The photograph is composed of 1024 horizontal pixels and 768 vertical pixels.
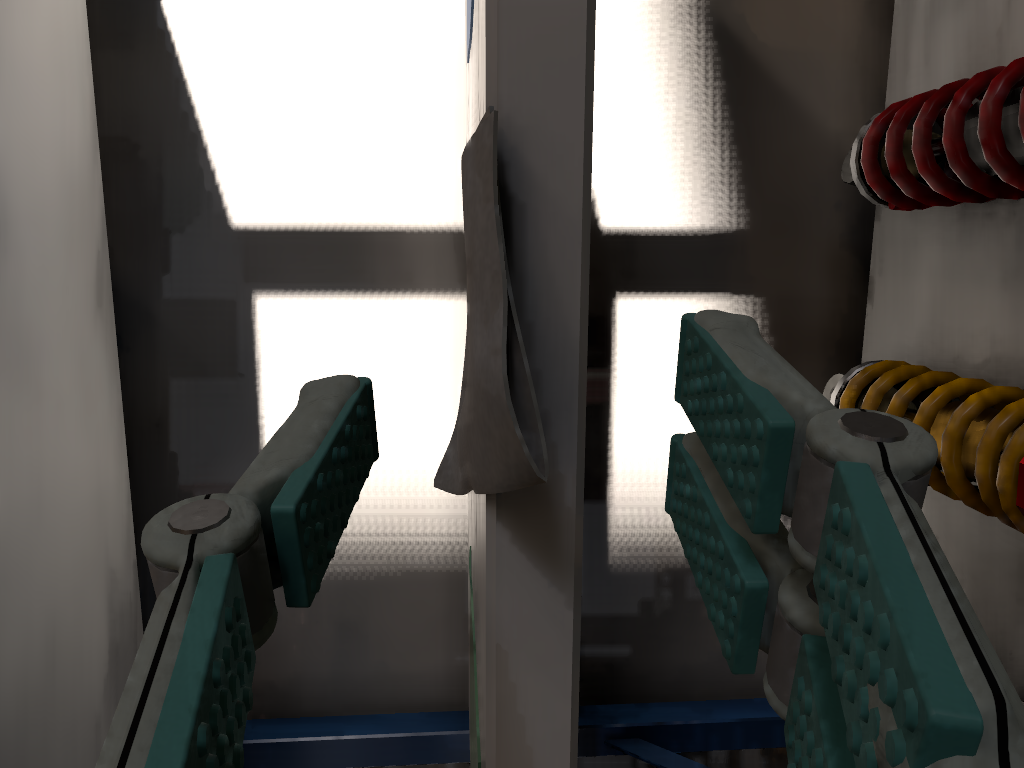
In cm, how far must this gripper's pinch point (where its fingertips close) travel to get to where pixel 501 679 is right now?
12.1

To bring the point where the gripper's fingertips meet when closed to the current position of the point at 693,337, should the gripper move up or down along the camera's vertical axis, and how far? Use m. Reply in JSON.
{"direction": "up", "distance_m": 0.021}

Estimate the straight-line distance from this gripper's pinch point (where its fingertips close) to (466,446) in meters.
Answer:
0.093

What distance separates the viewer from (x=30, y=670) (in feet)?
1.633

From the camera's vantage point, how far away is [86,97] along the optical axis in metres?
0.579

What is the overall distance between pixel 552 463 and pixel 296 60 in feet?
1.820

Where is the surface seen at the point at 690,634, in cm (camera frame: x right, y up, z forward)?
(18.9, -26.6, 75.0)

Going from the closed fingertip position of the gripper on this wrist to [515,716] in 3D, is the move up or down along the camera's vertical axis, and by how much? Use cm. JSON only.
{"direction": "down", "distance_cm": 9.2}

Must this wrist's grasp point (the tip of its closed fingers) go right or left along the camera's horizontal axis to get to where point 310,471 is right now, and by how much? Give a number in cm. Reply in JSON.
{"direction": "left", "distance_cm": 3.3}

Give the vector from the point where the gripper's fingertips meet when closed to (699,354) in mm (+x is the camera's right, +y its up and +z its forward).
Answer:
(31, 18, -5)

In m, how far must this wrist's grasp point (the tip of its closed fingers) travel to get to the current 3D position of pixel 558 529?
0.091

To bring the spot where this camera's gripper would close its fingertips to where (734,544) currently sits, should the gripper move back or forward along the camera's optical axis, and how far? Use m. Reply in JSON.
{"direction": "back", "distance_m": 0.019}

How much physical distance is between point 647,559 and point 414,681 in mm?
273

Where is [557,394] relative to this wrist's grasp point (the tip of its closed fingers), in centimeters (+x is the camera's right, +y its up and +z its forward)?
(1.1, 1.0, 7.7)

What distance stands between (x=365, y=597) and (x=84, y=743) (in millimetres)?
255

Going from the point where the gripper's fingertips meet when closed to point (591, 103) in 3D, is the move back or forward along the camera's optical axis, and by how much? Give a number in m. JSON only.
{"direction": "forward", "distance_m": 0.066}

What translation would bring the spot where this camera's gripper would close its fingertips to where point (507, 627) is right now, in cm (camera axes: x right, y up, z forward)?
(-0.4, -6.2, 8.9)

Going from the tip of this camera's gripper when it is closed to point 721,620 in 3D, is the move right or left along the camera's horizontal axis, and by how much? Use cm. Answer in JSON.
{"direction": "right", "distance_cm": 3.1}

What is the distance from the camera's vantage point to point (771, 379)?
10.3 centimetres

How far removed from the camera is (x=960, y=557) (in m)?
0.549
